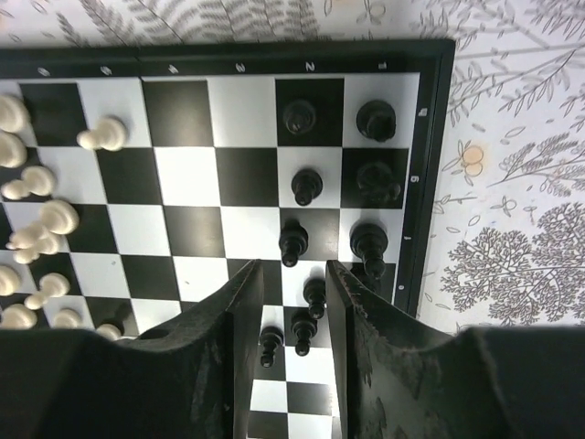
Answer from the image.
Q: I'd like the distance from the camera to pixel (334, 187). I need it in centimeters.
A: around 18.1 cm
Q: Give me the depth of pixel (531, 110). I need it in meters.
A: around 0.173 m
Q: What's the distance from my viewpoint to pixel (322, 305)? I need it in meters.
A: around 0.198 m
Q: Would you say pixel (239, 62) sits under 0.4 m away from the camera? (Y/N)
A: Y
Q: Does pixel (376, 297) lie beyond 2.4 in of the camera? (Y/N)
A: Y
